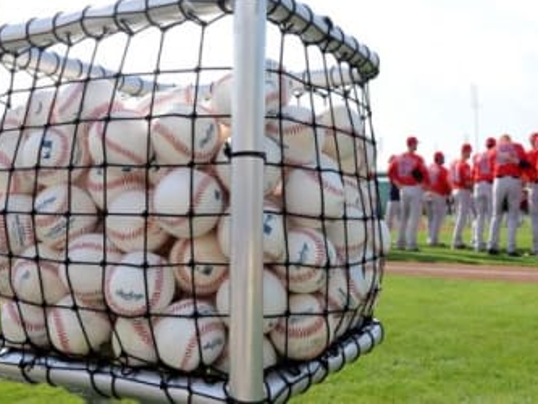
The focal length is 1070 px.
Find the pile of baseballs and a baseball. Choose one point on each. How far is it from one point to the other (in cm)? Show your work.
Pile of baseballs: pixel (168, 225), depth ≈ 110.4 cm
Baseball: pixel (189, 335), depth ≈ 108.8 cm
Gap in the image plane ≈ 11.3 cm
Depth gap = 110.4 - 108.8 = 1.6 cm
Straight-line distance = √(gap in the image plane² + depth gap²) = √(11.3² + 1.6²) = 11.4 cm
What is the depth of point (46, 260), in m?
1.134
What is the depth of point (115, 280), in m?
1.107
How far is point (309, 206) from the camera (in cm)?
113.3
